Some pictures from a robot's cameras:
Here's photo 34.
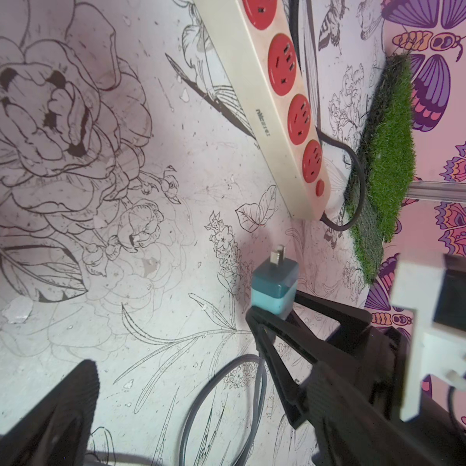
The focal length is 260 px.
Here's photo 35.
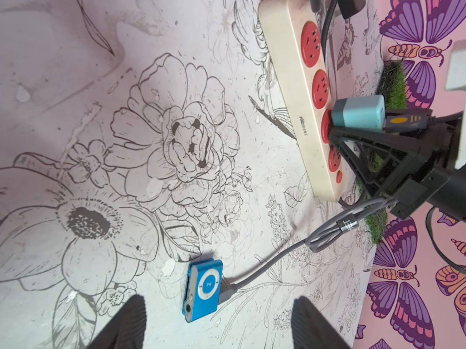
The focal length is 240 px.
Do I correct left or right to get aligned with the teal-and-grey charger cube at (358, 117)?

Right.

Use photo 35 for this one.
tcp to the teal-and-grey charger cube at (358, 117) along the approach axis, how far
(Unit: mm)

Approximately 186 mm.

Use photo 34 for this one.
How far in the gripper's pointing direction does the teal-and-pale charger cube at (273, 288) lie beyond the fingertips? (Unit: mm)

Approximately 95 mm.

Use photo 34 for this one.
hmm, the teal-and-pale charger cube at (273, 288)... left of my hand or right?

Right.

